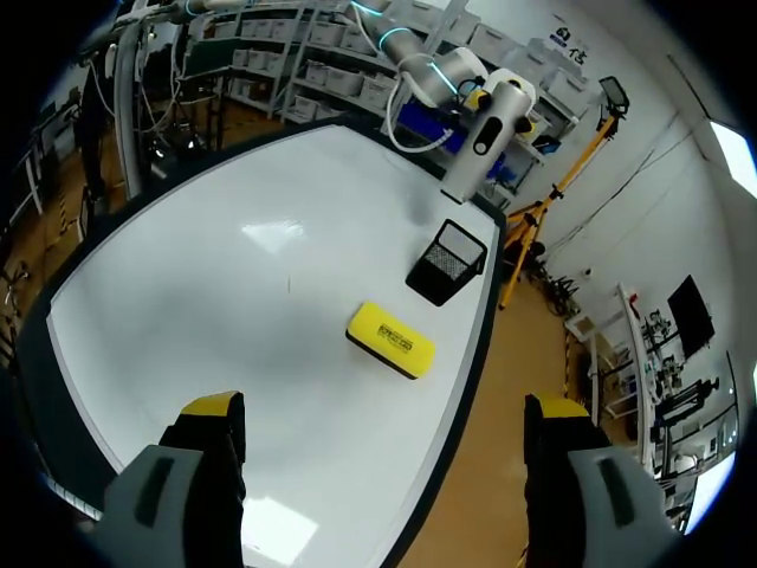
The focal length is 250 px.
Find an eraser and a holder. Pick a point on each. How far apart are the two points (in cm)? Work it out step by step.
Eraser: at (390, 339), depth ~ 29.3 cm
Holder: at (448, 262), depth ~ 32.6 cm
Gap in the image plane ~ 12.4 cm
Depth gap = 32.6 - 29.3 = 3.3 cm
Straight-line distance = sqrt(gap in the image plane**2 + depth gap**2) = sqrt(12.4**2 + 3.3**2) = 12.8 cm
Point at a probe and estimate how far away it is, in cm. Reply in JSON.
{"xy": [479, 148], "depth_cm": 26.2}
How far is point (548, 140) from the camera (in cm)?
127.6
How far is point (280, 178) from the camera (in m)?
0.418
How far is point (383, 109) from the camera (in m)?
1.641
